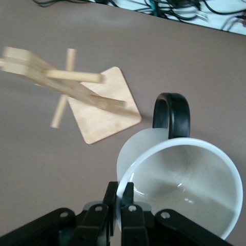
- sensor-to-cup seen at (182, 184) distance: 20.5 cm
- camera distance the rack seen at (64, 87) minus the surface at (190, 142): 15.0 cm
- Euclidean distance the surface at (140, 120) to the rack seen at (64, 87): 26.5 cm
- range to the surface at (0, 115): 58.1 cm
- camera range to the surface at (6, 219): 56.2 cm
- range to the surface at (66, 153): 54.5 cm
- the surface at (46, 147) depth from viewpoint: 55.5 cm
